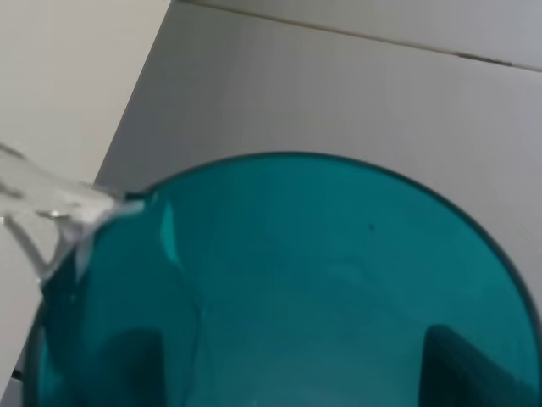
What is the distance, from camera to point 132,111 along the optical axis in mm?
532

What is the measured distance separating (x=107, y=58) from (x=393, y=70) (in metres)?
0.28

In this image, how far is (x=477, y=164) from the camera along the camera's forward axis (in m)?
0.46

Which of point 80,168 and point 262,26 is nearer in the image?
point 80,168

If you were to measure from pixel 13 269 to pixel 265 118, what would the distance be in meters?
0.28

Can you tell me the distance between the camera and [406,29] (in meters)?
0.51

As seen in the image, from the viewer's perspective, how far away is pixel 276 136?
19.66 inches

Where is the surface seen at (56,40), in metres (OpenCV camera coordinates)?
(-0.117, -0.092, 0.283)

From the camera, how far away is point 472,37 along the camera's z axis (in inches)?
19.66

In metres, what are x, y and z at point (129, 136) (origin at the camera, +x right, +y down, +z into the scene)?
(-0.143, -0.072, 0.524)

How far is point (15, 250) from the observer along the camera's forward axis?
0.976ft

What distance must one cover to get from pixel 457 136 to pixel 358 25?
153mm

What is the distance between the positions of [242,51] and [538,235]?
0.33 metres

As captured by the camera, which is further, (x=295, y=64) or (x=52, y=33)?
(x=295, y=64)

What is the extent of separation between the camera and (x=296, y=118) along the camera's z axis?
1.646 ft

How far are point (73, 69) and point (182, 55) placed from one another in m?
0.25

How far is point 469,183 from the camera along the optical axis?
0.45 m

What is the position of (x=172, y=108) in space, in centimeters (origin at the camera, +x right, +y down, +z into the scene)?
(-10.0, -10.2, 52.6)

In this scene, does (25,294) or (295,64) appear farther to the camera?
(295,64)

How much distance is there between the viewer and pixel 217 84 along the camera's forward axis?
52.6 centimetres

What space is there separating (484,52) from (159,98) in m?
0.32
